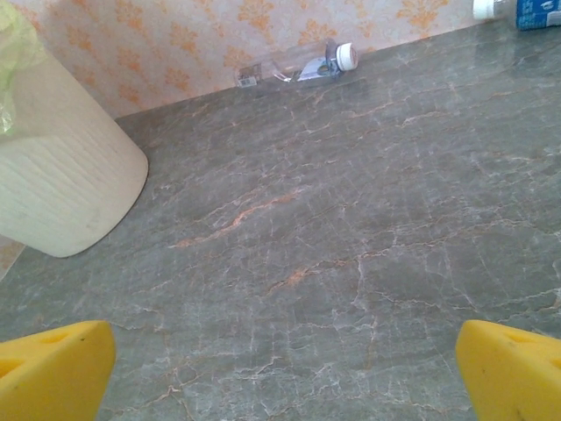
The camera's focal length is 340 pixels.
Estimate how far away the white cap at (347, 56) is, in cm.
40.3
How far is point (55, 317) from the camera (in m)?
0.443
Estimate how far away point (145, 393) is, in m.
0.318
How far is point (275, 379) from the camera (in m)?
0.274
